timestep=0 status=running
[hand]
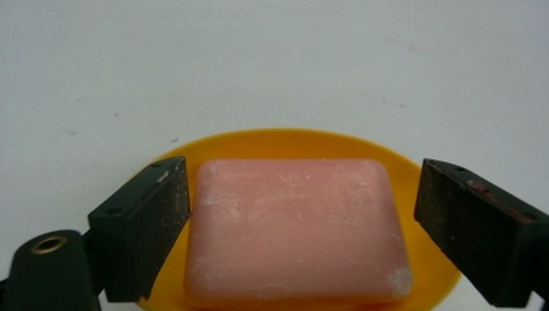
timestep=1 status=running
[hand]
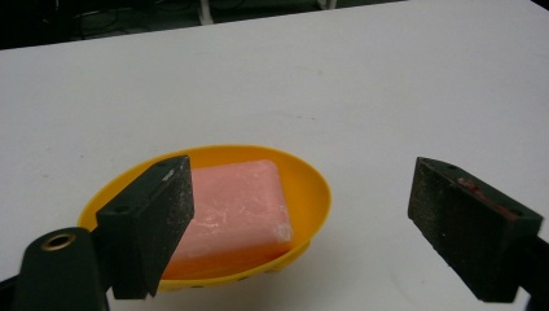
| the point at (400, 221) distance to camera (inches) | 8.2 |
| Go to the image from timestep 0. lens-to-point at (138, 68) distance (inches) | 8.0 |
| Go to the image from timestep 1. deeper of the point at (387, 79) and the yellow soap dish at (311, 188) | point at (387, 79) |
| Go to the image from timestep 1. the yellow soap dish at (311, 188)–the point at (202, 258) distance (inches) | 2.8 |
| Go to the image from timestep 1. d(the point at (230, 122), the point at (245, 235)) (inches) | 5.4 |
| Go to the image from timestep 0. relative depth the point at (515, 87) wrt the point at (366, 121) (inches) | 1.2 |
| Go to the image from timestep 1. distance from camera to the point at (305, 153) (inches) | 9.4 |
